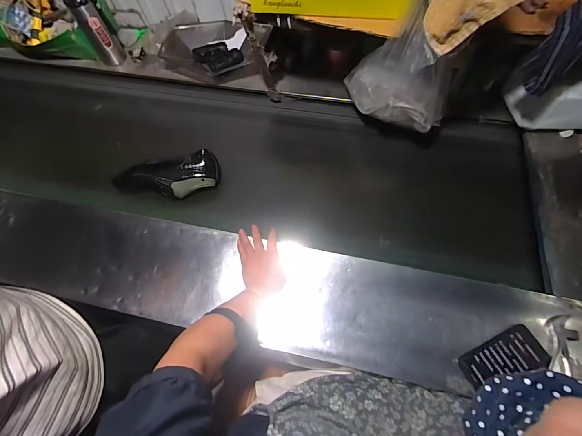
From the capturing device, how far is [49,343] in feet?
1.442

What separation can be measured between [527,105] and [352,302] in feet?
2.274

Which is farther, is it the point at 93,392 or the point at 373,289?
the point at 373,289

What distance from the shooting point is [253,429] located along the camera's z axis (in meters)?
0.330

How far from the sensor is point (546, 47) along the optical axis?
1.929ft

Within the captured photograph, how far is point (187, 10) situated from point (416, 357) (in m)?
1.198

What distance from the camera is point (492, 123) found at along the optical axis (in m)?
0.833

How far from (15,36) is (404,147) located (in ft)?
4.217

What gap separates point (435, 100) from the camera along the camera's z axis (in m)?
0.722

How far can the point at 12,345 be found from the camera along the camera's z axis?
0.403 m

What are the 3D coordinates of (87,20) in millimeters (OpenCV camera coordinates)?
(-589, -574, 873)

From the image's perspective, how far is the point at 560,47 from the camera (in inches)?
22.68

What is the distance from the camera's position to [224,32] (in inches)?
39.62

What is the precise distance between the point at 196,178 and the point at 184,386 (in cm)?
54.0

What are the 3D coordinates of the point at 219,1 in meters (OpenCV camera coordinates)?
(-0.223, -0.678, 0.942)

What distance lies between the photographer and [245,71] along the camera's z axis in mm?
963

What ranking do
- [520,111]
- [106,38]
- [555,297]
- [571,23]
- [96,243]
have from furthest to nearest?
[106,38], [520,111], [96,243], [555,297], [571,23]

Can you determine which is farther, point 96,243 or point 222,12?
point 222,12

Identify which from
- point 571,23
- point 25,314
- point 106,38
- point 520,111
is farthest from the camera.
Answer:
point 106,38

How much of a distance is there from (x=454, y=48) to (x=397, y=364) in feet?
1.978

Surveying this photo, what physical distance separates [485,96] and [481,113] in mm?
44

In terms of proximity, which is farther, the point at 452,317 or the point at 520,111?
the point at 520,111

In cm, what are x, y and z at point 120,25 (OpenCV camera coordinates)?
(-60.7, -68.5, 106.8)
